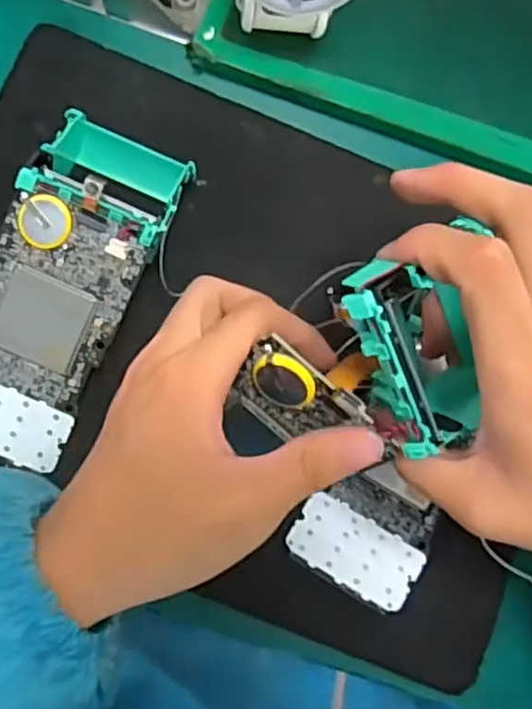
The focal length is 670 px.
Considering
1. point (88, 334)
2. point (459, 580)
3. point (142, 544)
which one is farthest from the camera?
point (459, 580)

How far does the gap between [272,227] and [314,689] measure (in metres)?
0.264

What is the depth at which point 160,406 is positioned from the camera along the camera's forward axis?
0.233 meters

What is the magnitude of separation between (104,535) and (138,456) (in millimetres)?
28

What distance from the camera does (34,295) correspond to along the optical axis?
1.023 ft

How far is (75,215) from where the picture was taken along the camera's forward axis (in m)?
0.304

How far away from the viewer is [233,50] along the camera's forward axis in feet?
1.183

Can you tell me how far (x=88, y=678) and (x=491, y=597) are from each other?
0.214 m

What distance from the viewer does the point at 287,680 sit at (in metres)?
0.393

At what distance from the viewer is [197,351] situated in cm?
23.8

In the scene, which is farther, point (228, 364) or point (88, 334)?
point (88, 334)

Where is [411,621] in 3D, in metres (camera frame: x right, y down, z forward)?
(0.072, 0.133, 0.350)

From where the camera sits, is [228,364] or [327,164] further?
[327,164]

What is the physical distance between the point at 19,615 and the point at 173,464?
6.7cm

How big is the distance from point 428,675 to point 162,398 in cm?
22.4

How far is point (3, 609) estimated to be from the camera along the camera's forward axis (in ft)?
0.708

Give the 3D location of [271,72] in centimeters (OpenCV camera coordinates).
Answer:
(0.3, -15.7, 36.5)

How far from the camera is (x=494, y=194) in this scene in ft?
0.728

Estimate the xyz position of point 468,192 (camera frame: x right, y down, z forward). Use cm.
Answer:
(6.8, -5.5, 22.6)

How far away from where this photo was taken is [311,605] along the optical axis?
0.355 metres

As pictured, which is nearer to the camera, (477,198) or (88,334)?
(477,198)

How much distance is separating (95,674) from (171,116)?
0.275 meters

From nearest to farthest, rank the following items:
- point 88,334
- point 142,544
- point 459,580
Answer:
point 142,544, point 88,334, point 459,580
